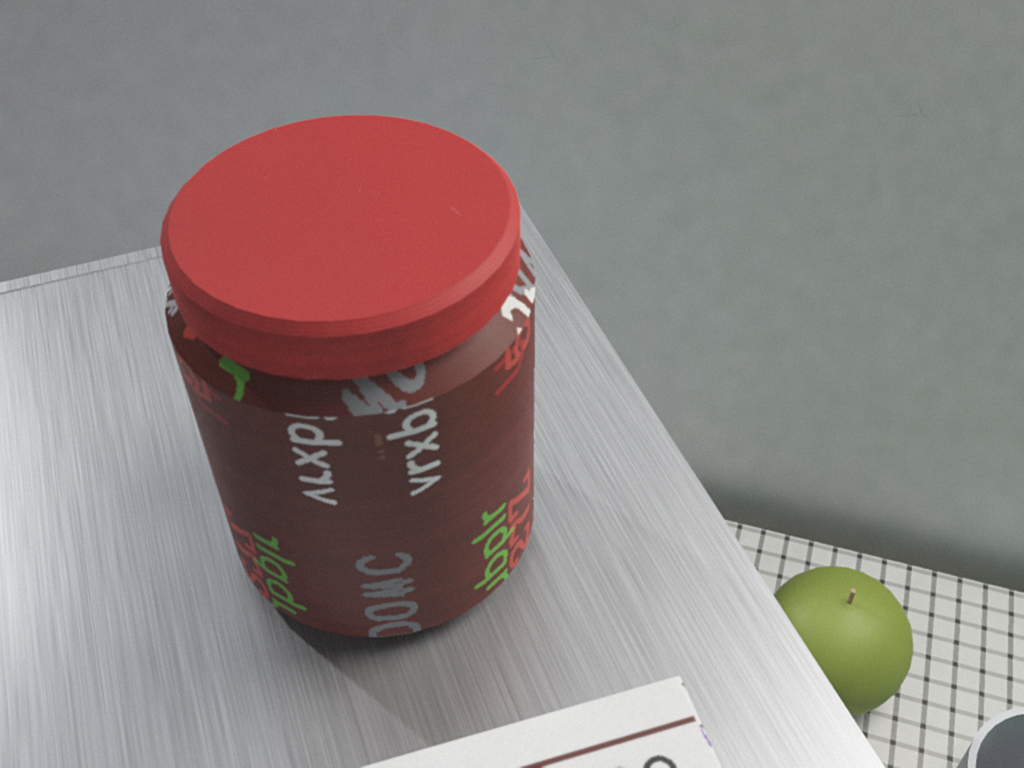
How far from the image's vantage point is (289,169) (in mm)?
234

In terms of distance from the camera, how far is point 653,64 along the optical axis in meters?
0.51

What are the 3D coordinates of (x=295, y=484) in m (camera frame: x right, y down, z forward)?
(-0.044, 0.021, 0.228)

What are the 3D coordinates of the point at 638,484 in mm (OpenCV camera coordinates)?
(35, 28, 306)

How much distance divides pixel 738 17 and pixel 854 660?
1.006 ft

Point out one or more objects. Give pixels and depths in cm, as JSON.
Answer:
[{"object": "jar", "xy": [360, 366], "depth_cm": 20.7}]

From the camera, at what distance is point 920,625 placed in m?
0.62

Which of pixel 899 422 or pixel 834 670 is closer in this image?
pixel 834 670

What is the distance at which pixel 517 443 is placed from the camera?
24.9cm

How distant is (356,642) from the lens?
0.27 m

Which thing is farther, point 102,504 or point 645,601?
point 102,504

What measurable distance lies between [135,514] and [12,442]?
49mm

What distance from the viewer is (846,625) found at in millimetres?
546

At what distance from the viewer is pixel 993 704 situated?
0.59m

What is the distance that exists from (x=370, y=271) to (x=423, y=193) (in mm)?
26

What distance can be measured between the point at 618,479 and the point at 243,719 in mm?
116

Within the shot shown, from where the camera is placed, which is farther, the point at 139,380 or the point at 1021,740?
the point at 1021,740

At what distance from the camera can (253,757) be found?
0.25 metres
